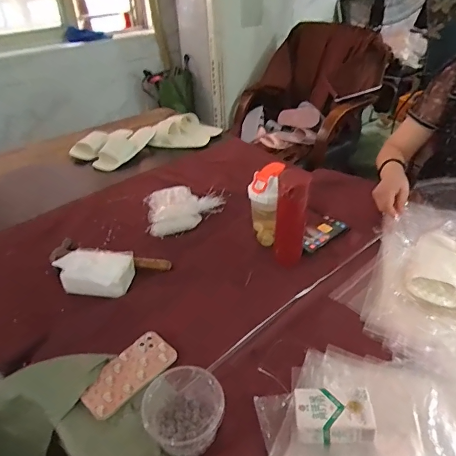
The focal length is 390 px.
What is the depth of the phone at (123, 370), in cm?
68.3
